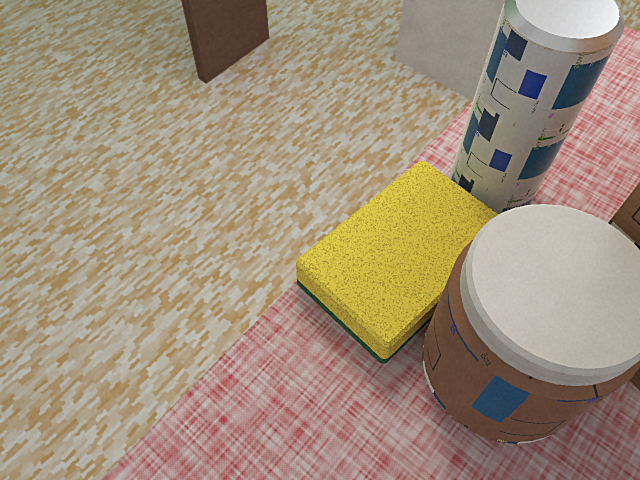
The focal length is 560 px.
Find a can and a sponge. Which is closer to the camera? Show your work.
Can: pixel (532, 94), depth ≈ 26.3 cm
Sponge: pixel (393, 258), depth ≈ 30.5 cm
Comparison: 26.3 < 30.5
Closer to the camera: can
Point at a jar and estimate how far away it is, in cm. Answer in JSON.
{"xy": [535, 323], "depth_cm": 21.0}
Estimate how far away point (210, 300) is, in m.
1.321
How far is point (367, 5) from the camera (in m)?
1.934
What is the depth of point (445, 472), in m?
0.271
